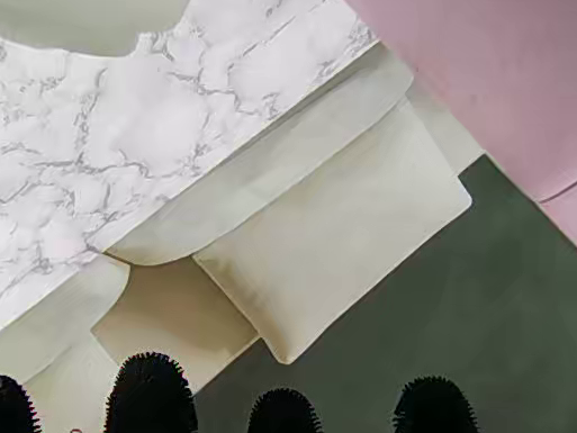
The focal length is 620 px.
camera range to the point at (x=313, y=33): 424mm
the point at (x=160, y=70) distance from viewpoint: 307mm
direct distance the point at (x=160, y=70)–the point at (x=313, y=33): 150mm
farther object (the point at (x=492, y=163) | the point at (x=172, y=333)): the point at (x=492, y=163)
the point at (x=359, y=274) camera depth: 666mm
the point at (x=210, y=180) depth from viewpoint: 633mm
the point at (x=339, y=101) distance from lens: 701mm
